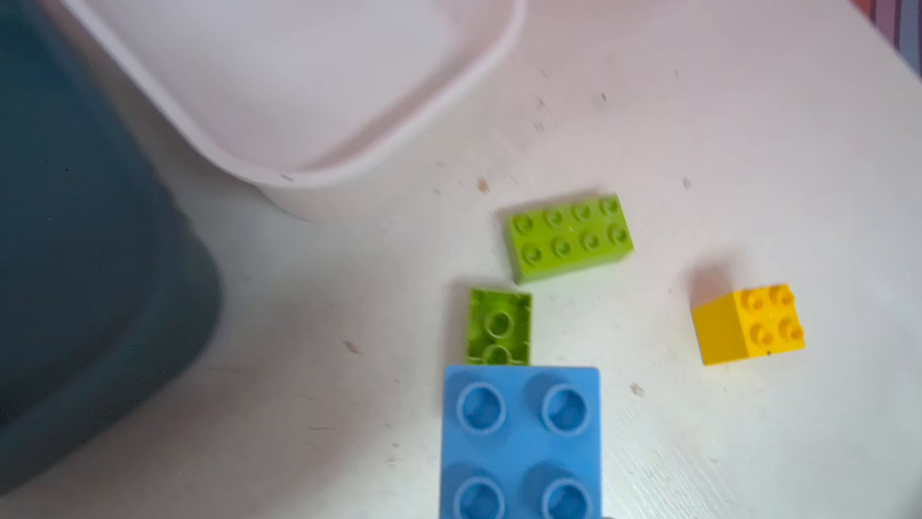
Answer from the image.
Prompt: With y measured downward from the top of the image, whose center has the higher y number, the green brick at pixel (564, 238) or the yellow brick at pixel (745, 323)?
Response: the yellow brick

Prompt: With a dark bar growing down from the image's top, would the yellow brick at pixel (745, 323) stay uncovered longer than the green brick at pixel (564, 238)?
Response: yes

Prompt: In a mirrored copy of the camera image, which side of the green brick at pixel (564, 238) would the yellow brick at pixel (745, 323) appear on: right or left?
Response: left

Prompt: A horizontal scan of the image sees the green brick at pixel (564, 238) before the yellow brick at pixel (745, 323). At which edge, left or right, does the scan finish?
Response: right

